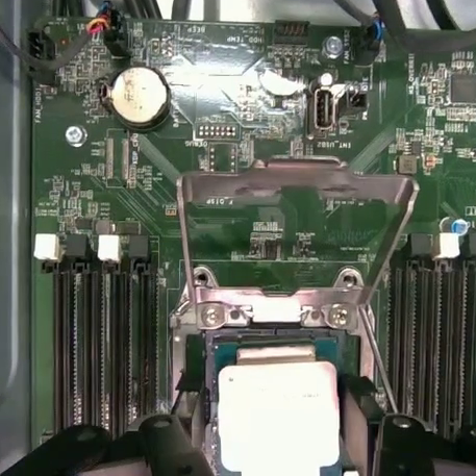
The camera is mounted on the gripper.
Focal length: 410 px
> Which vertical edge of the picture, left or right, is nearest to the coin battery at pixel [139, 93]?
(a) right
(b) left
b
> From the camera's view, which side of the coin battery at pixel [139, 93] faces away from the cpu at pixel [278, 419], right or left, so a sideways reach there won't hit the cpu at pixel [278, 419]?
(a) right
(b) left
b
